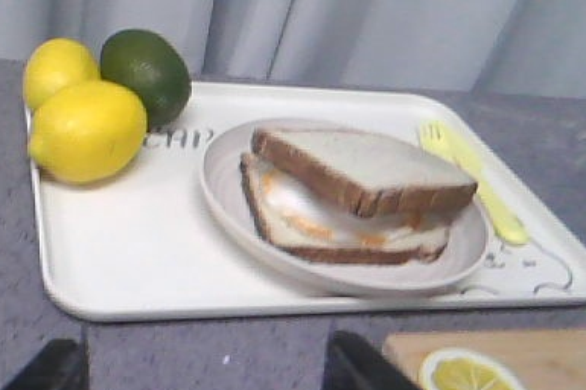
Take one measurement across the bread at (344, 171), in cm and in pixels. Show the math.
Physical size ≈ 14.0 cm
Edge pixels: (262, 157), (474, 193)
Apparent size = √((474 - 262)² + (193 - 157)²) = 215 px
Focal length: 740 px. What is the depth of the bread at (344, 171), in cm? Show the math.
Distance from the camera = focal length × physical size / apparent size = 740 × 14.0 / 215 = 48.2 cm
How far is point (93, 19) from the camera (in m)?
0.64
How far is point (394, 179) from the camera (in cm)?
45.9
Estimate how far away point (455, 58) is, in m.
0.75
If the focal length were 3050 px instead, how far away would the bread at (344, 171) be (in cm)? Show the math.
Distance from the camera = focal length × physical size / apparent size = 3050 × 14.0 / 215 = 198.6 cm
